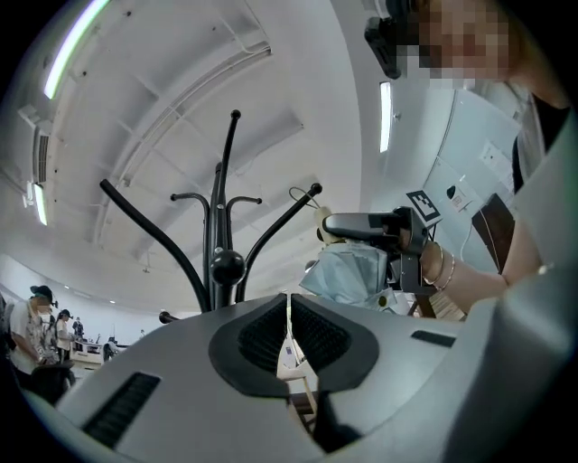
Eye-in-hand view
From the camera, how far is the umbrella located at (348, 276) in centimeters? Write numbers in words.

fourteen centimetres

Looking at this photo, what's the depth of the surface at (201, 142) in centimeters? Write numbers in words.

one hundred sixty-two centimetres

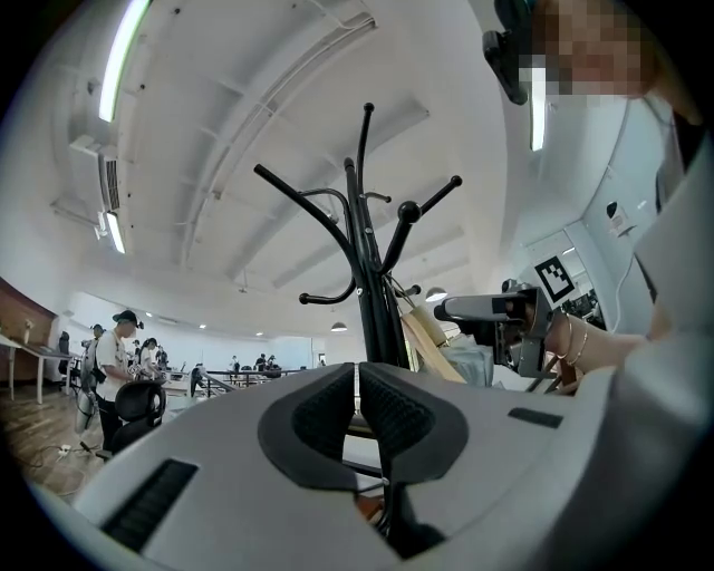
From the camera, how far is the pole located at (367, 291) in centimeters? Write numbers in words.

twenty-three centimetres

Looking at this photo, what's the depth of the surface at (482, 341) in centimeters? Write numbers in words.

eighteen centimetres

